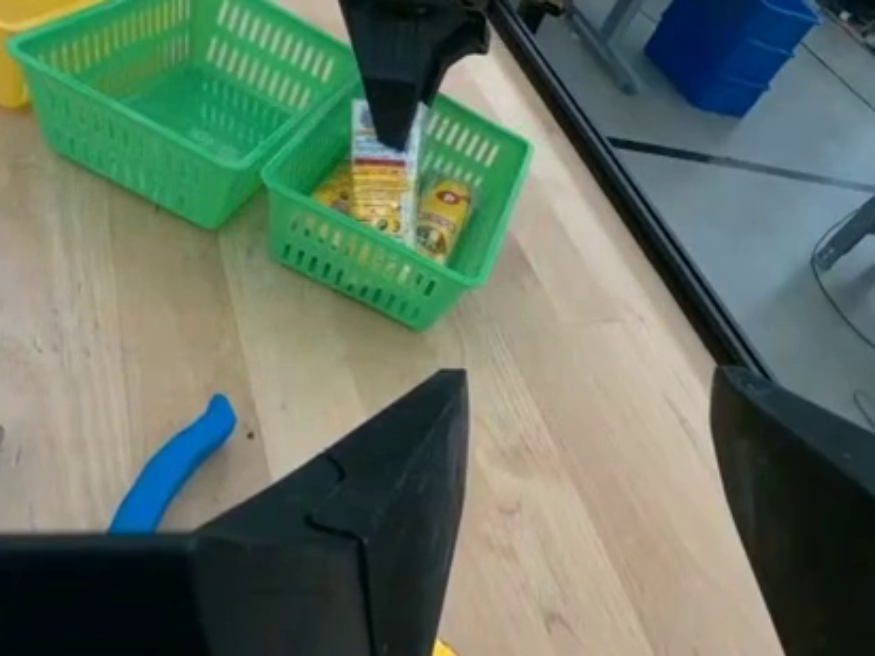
The depth of the yellow packet at (446,205) relative to the blue handle at (162,478), from the camera's perspective: farther.
As viewed by the camera, the gripper fingers sit, relative to the yellow packet at (446,205), on the right.
Centring the blue handle at (162,478) horizontally in the photo means moving it to the right.
The way the yellow packet at (446,205) must go, vertically in the frame, to land at the blue handle at (162,478) is down.
